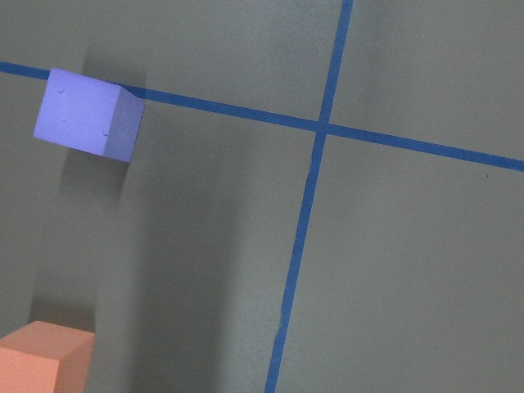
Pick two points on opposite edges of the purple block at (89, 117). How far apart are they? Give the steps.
Real span ≈ 5.9 cm
Opposite edges: (81, 150), (99, 80)
Span in the image = √((99 − 81)² + (150 − 80)²) = 72 px
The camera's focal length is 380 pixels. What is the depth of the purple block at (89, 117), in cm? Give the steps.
Depth = focal length × real span / span in the image = 380 × 5.9 / 72 = 31.1 cm
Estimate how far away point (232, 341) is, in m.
0.366
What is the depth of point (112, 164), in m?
0.370
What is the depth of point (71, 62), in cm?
37.1
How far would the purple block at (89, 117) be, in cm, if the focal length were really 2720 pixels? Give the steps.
Depth = focal length × real span / span in the image = 2720 × 5.9 / 72 = 222.9 cm
